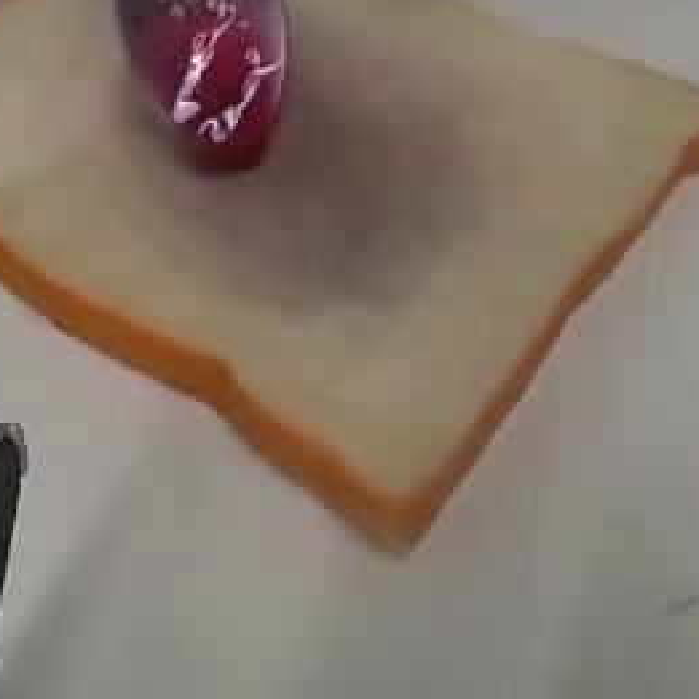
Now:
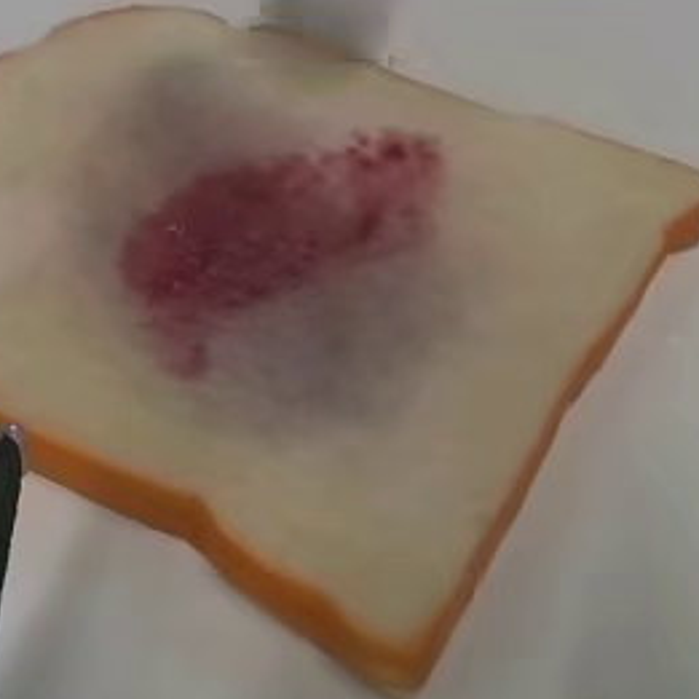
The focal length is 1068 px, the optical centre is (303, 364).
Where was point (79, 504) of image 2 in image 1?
[111, 365]
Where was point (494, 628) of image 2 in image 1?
[487, 496]
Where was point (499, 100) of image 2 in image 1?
[536, 24]
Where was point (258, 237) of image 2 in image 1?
[294, 132]
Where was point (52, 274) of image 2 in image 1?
[99, 156]
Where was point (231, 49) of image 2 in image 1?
out of view
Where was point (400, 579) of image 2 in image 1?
[402, 443]
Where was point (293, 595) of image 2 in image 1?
[302, 451]
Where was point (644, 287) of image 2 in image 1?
[657, 201]
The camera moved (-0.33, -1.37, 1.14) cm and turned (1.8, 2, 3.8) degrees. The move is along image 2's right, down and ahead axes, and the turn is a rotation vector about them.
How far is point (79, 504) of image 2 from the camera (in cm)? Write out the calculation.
Match in image 1: (111, 365)
Lens distortion: small
Without the rotation = (111, 365) rotated by (-1.8, -2, -3.8) degrees = (74, 413)
Parallax in y = 413 - 504 = -91 px
Pixels from centre = 413 - 364 = 49 px
Depth = (focal length * move down - pixels from centre * move ahead) / parallax = (1068 * (-1.37) - 49 * 1.14) / (-91) = (-1463.16 - 55.86) / (-91) = -1519.02 / (-91) = 16.7 cm
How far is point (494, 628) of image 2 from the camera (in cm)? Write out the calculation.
Match in image 1: (487, 496)
Lens distortion: small
Without the rotation = (487, 496) rotated by (-1.8, -2, -3.8) degrees = (459, 518)
Parallax in y = 518 - 628 = -110 px
Pixels from centre = 518 - 364 = 154 px
Depth = (focal length * move down - pixels from centre * move ahead) / parallax = (1068 * (-1.37) - 154 * 1.14) / (-110) = (-1463.16 - 175.56) / (-110) = -1638.72 / (-110) = 14.9 cm
